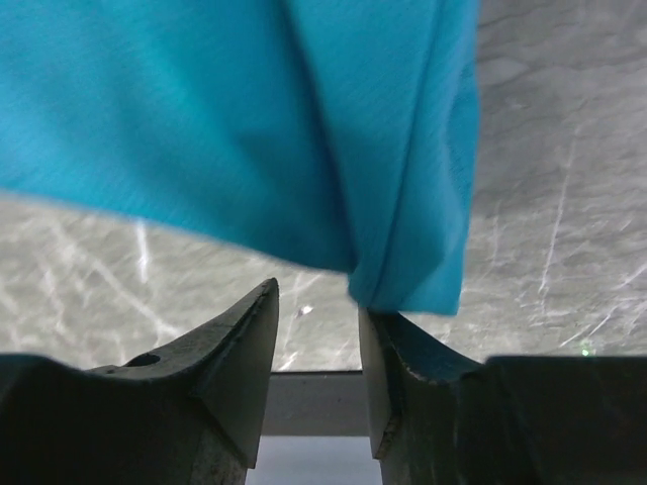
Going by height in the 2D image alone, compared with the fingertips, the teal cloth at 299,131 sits higher.
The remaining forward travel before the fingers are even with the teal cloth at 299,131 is 1.6 centimetres.
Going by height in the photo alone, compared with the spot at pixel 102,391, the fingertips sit higher.
